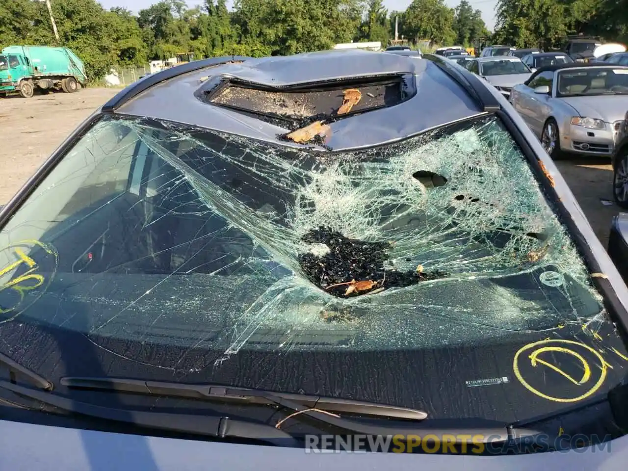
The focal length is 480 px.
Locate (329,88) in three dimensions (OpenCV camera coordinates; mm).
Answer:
(73, -671, 2176)

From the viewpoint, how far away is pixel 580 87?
8.05 m

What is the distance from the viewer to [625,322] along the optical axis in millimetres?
1245

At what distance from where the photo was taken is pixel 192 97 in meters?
2.02

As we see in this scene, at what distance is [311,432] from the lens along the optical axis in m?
1.05

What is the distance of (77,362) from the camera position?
4.19ft

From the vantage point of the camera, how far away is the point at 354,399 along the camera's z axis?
111 cm

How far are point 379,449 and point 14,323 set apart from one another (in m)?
1.14

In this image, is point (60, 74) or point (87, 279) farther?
point (60, 74)

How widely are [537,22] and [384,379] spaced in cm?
4642

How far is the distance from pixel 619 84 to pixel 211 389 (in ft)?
30.0

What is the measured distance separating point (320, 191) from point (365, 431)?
100 centimetres

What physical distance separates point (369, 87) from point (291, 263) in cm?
99

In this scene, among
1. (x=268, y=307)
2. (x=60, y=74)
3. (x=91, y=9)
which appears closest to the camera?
(x=268, y=307)

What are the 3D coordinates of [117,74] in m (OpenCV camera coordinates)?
(-17.05, -13.94, 41.31)

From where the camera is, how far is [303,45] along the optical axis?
35156 millimetres

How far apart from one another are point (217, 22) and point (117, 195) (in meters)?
66.5

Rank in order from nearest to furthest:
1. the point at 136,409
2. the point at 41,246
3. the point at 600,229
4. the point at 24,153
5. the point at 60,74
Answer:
the point at 136,409 → the point at 41,246 → the point at 600,229 → the point at 24,153 → the point at 60,74

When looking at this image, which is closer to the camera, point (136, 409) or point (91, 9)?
point (136, 409)

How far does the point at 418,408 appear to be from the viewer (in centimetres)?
110

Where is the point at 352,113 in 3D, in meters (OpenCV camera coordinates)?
(0.16, -0.52, 2.02)

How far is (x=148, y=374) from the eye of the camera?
1209mm

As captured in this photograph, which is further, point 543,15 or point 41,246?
point 543,15
